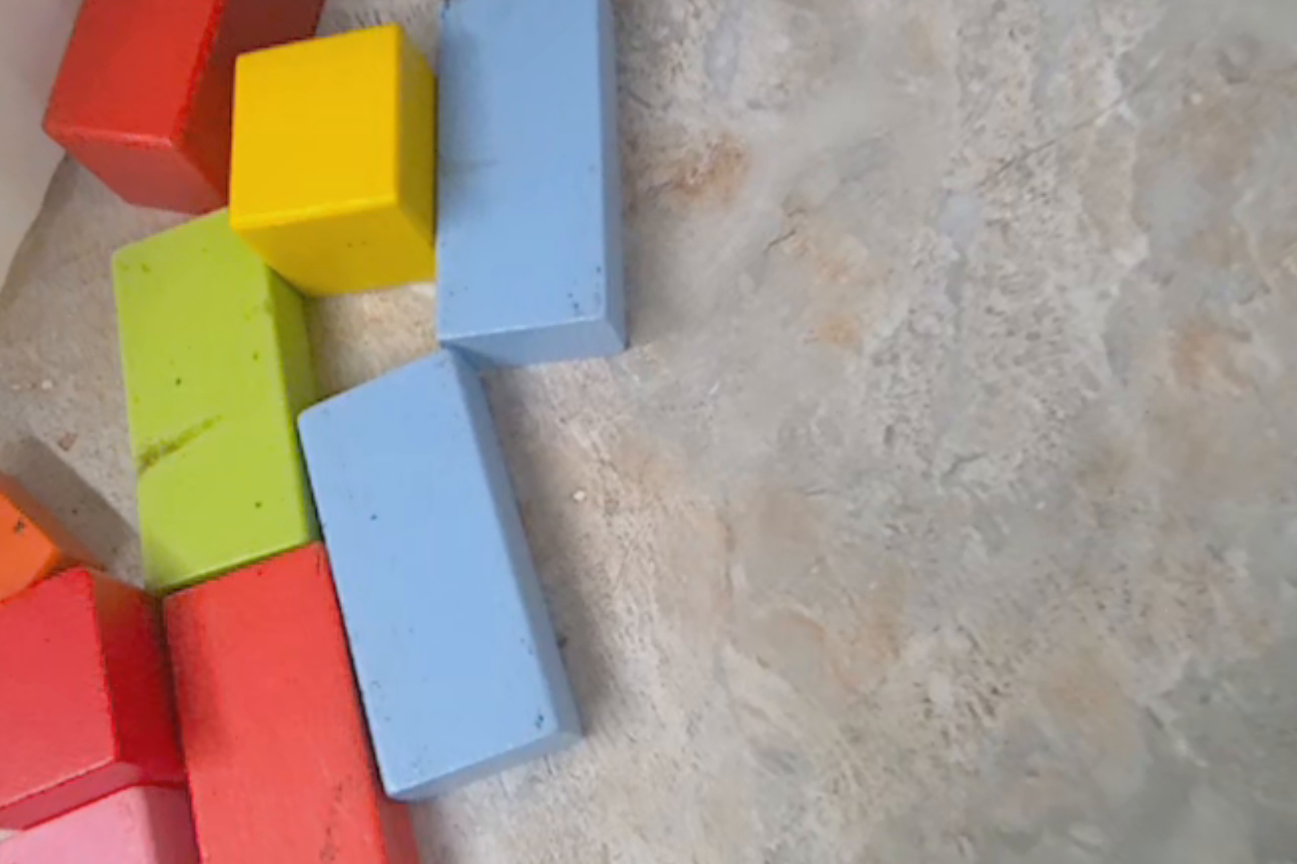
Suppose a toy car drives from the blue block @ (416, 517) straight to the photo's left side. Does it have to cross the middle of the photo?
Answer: no
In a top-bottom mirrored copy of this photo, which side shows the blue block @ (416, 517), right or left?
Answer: left
